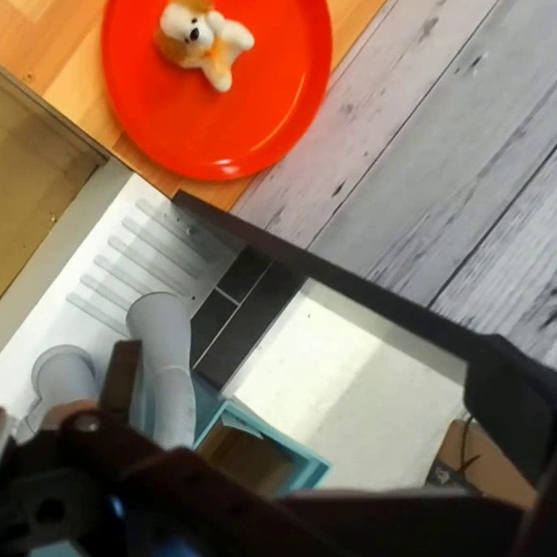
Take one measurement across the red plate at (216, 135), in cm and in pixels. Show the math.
True span: about 16.8 cm
Opposite edges: (108, 89), (325, 89)
Apparent span = 325 - 108 = 217 px
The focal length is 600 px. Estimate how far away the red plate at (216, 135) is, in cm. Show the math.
Distance = focal length * true span / apparent span = 600 * 16.8 / 217 = 46.5 cm
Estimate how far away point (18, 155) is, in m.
0.511
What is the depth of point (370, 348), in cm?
132.9
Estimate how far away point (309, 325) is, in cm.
125.5
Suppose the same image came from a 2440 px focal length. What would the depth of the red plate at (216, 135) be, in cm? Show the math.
Distance = focal length * true span / apparent span = 2440 * 16.8 / 217 = 188.9 cm
